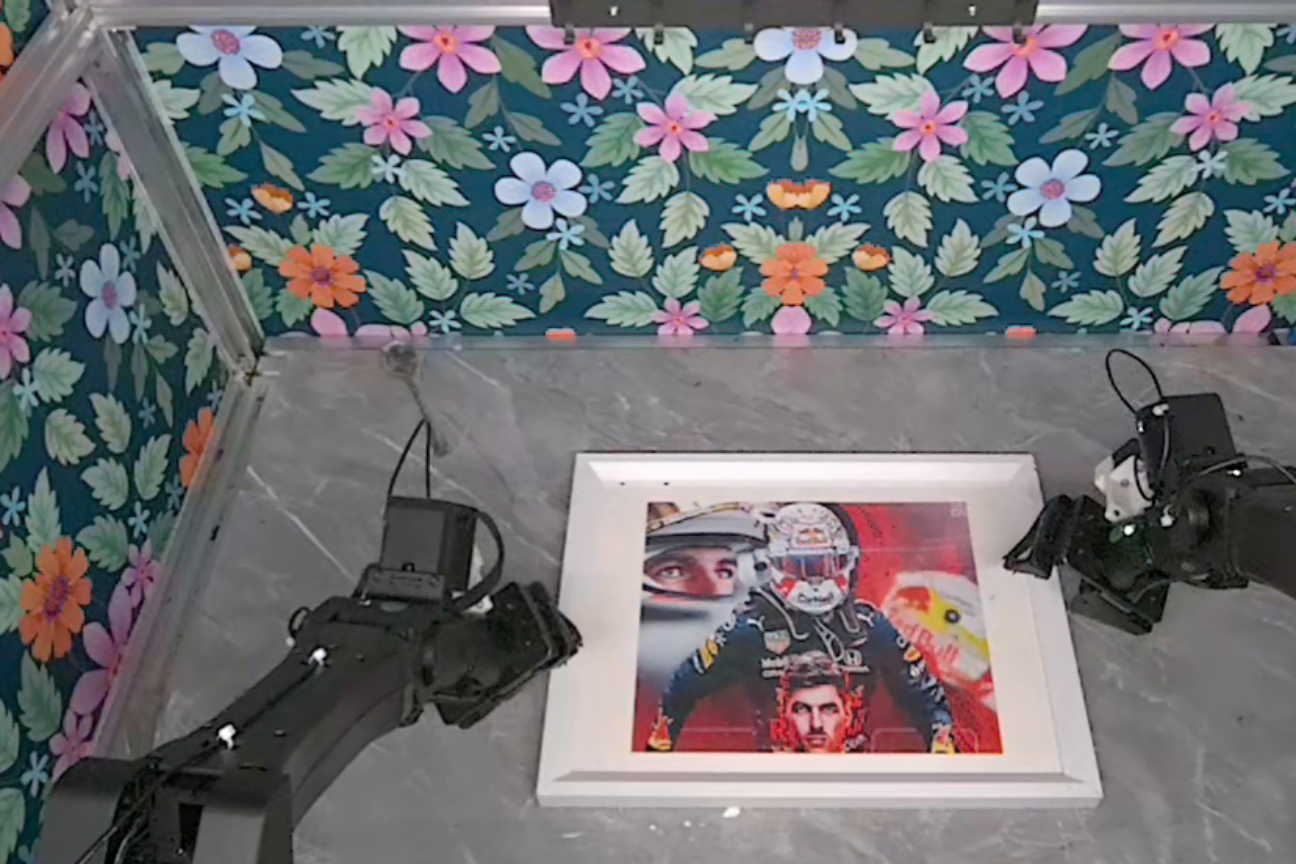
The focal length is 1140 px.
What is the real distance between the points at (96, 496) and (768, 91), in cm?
69.6
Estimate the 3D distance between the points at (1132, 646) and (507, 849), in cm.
55.2
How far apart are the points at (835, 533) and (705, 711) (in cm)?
21.5
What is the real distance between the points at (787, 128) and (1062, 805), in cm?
63.8
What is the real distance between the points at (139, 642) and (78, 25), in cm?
53.7
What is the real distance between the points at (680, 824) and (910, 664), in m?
0.23
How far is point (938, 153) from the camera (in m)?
1.09
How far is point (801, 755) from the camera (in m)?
0.93
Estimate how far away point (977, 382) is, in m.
1.19
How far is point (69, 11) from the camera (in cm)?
93.0
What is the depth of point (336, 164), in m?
1.09
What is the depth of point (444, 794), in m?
0.92
